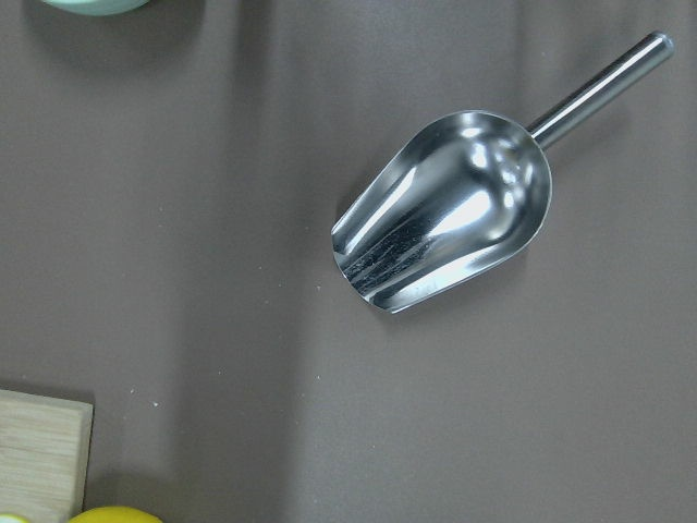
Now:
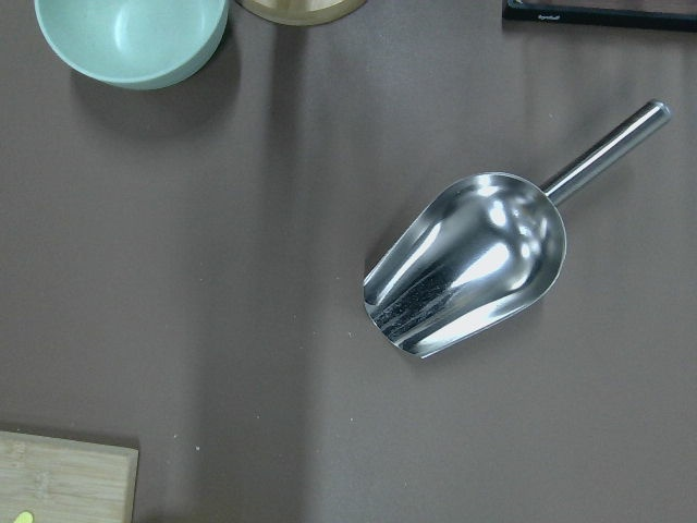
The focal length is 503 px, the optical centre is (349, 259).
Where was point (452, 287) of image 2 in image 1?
[428, 237]
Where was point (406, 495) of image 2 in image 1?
[374, 458]
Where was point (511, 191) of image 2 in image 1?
[495, 133]
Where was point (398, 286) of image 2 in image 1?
[369, 235]
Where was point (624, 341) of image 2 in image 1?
[613, 301]
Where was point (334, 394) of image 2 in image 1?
[301, 351]
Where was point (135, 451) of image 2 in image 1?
[89, 406]
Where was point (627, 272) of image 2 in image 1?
[620, 227]
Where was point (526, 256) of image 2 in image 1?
[509, 205]
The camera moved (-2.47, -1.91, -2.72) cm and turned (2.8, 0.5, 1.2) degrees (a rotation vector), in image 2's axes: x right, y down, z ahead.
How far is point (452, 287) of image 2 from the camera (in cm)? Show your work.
Match in image 1: (428, 237)
Lens distortion: small
Corrected for the turn = (428, 237) rotated by (-2.8, -0.5, -1.2) degrees = (423, 260)
Shift in x = 423 − 452 = -29 px
Pixels from centre = 423 − 349 = 74 px
Depth = (focal length × move right − pixels from centre × move ahead) / shift = (503 × (-2.47) − 74 × (-2.72)) / (-29) = (-1242.41 − (-201.28)) / (-29) = -1041.13 / (-29) = 35.9 cm
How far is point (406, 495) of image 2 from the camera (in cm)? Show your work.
Match in image 1: (374, 458)
Lens distortion: small
Corrected for the turn = (374, 458) rotated by (-2.8, -0.5, -1.2) degrees = (375, 486)
Shift in x = 375 − 406 = -31 px
Pixels from centre = 375 − 349 = 26 px
Depth = (focal length × move right − pixels from centre × move ahead) / shift = (503 × (-2.47) − 26 × (-2.72)) / (-31) = (-1242.41 − (-70.72)) / (-31) = -1171.69 / (-31) = 37.8 cm
